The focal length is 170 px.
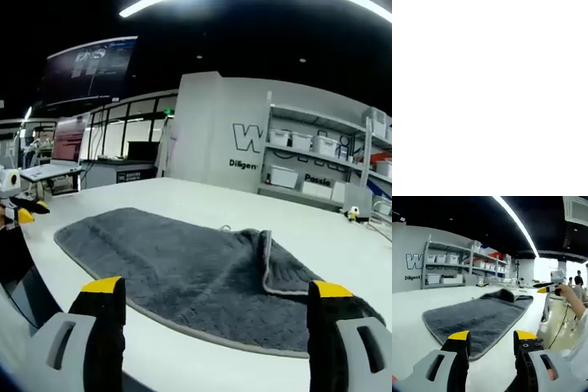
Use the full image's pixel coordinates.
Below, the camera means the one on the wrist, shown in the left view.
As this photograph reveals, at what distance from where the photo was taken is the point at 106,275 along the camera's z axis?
24.7 centimetres

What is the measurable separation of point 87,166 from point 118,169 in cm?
76.6

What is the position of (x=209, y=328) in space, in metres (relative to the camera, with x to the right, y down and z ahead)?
(0.013, 0.167, 0.171)

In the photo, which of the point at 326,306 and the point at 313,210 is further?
the point at 313,210

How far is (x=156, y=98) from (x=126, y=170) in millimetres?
2554

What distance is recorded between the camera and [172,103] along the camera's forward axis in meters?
3.765

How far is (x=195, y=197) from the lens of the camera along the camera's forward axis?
0.893 metres

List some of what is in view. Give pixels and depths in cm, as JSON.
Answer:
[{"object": "grey terry towel", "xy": [187, 270], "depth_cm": 29.7}]

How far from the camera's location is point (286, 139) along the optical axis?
205.5cm

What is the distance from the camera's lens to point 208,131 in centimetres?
287.2

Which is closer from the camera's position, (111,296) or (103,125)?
(111,296)

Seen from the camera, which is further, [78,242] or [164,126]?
[164,126]

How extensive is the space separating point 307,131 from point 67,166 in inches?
119.07

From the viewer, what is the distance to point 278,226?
1.908 feet

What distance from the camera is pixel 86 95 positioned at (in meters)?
0.571

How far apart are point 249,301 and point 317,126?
2997 mm

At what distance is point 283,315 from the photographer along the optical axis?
7.33 inches

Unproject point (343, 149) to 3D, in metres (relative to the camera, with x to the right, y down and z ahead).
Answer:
(2.403, -0.826, 2.013)
